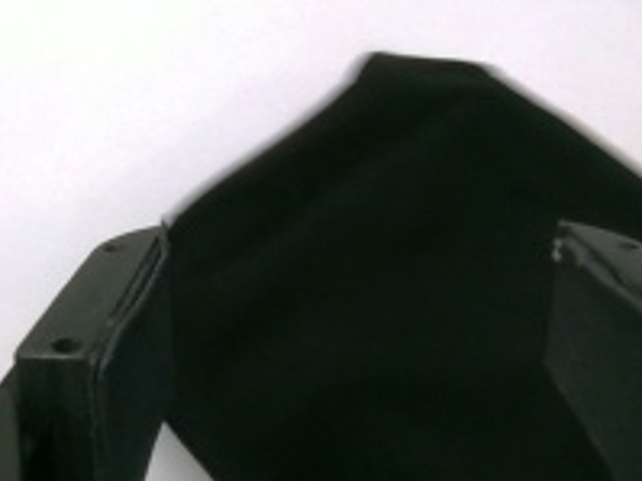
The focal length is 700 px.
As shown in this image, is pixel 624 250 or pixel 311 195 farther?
pixel 311 195

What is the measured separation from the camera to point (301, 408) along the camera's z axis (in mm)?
179

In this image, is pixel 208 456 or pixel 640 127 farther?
pixel 640 127

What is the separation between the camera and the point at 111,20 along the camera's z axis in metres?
0.28

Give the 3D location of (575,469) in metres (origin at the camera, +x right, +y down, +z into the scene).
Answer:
(0.061, 0.055, 0.170)

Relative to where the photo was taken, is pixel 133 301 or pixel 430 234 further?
pixel 430 234

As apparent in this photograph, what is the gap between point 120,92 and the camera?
0.25m

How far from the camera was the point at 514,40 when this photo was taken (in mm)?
263

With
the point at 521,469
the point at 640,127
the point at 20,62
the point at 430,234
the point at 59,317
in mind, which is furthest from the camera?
the point at 20,62

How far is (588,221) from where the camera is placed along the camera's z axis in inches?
8.39

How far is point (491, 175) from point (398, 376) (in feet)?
0.25

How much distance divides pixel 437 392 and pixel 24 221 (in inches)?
5.47

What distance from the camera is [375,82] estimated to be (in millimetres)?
249

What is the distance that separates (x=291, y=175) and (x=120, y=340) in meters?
0.15

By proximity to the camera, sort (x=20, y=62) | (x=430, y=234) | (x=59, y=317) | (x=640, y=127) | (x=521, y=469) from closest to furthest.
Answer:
1. (x=59, y=317)
2. (x=521, y=469)
3. (x=430, y=234)
4. (x=640, y=127)
5. (x=20, y=62)

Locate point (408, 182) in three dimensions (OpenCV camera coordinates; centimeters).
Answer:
(2.7, -1.8, 22.0)

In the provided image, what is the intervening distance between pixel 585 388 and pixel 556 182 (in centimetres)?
13.9

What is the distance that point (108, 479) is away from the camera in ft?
0.23

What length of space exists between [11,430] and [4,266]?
16.2 cm

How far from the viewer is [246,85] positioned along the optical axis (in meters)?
0.25

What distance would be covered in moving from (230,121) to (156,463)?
4.72 inches

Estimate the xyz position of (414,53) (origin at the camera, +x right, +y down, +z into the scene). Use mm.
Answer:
(34, -69, 261)

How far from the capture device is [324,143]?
0.761 feet
